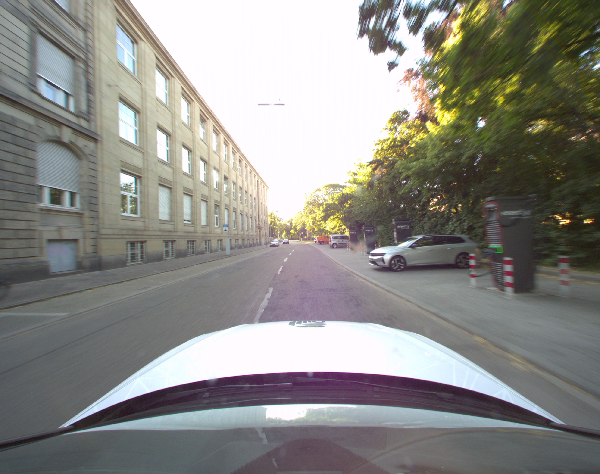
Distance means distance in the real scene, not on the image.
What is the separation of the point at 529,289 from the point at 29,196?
55.5ft

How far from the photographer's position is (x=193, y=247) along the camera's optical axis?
2089 cm

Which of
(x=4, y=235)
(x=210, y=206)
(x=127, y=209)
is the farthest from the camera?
(x=210, y=206)

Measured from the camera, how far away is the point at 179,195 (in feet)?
61.9

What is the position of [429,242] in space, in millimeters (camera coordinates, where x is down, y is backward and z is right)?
(311, -9844, 5497)

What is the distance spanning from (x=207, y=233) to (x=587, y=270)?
84.8ft

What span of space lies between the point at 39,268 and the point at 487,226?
15.6 meters

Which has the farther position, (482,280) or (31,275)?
(31,275)

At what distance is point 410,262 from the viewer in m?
9.37

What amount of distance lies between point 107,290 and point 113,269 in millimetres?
5572

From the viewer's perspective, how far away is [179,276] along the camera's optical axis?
414 inches

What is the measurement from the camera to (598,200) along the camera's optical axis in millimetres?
6819

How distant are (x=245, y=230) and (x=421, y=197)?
2963 cm

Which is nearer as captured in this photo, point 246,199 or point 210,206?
point 210,206

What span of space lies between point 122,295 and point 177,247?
1219 cm

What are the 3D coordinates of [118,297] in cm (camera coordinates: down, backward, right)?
(183, -669, -553)

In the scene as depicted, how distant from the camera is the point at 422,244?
419 inches

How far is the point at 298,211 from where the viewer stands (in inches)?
3004

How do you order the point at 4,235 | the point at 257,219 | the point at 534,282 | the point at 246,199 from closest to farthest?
the point at 534,282 → the point at 4,235 → the point at 246,199 → the point at 257,219

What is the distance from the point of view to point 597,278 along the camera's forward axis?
6011 millimetres

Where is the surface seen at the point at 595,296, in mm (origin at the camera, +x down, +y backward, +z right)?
(1313, -4884, 6338)

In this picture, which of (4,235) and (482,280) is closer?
(482,280)

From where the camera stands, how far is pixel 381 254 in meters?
9.56
